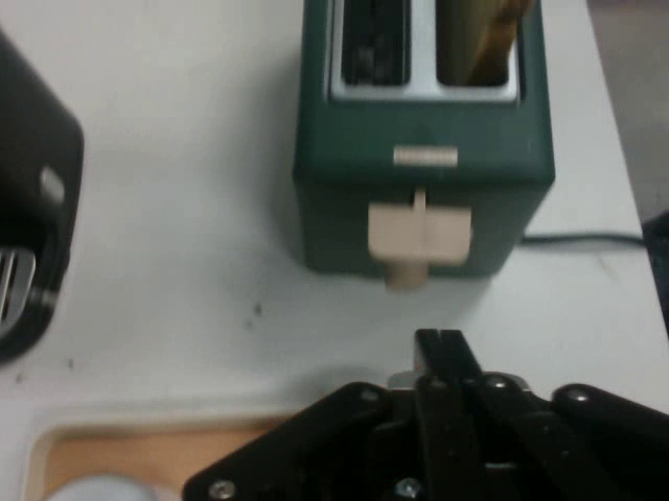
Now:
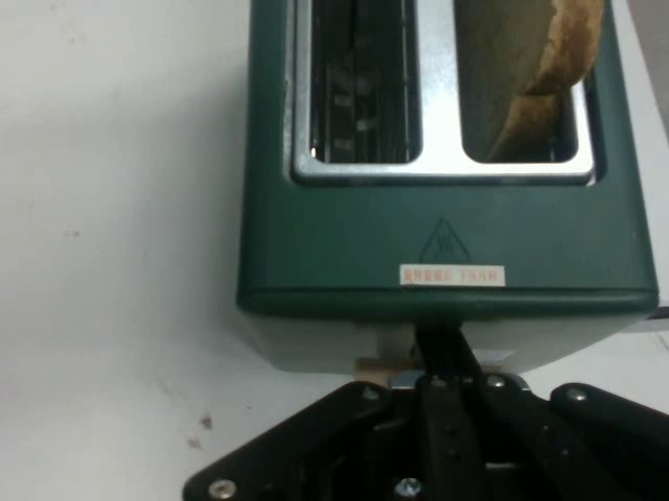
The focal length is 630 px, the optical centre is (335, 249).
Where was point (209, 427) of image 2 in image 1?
[260, 315]
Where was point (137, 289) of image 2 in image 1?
[207, 217]
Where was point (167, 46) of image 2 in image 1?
[230, 40]
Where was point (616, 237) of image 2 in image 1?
[530, 135]
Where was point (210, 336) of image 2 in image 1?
[261, 251]
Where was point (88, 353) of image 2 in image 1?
[171, 261]
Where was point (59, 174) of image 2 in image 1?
[148, 133]
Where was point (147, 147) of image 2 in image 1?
[215, 115]
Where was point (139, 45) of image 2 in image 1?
[209, 39]
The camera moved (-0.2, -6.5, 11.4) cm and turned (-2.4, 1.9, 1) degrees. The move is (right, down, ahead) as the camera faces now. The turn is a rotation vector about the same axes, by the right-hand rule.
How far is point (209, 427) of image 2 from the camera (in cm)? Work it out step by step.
Match in image 1: (260, 315)
Lens distortion: small
With the camera's turn undone = (260, 315) rotated by (2.4, -1.9, -1) degrees = (240, 290)
Shift in y = 290 - 427 = -137 px
Pixels from centre = 290 - 249 = 41 px
Depth = (focal length * move down - pixels from centre * move ahead) / shift = (630 * (-6.5) - 41 * 11.4) / (-137) = (-4095 - 467.4) / (-137) = -4562.4 / (-137) = 33.3 cm
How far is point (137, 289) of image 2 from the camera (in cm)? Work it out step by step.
Match in image 1: (207, 217)
Lens distortion: small
With the camera's turn undone = (207, 217) rotated by (2.4, -1.9, -1) degrees = (184, 193)
Shift in y = 193 - 289 = -96 px
Pixels from centre = 193 - 249 = -56 px
Depth = (focal length * move down - pixels from centre * move ahead) / shift = (630 * (-6.5) - (-56) * 11.4) / (-96) = (-4095 - (-638.4)) / (-96) = -3456.6 / (-96) = 36.0 cm
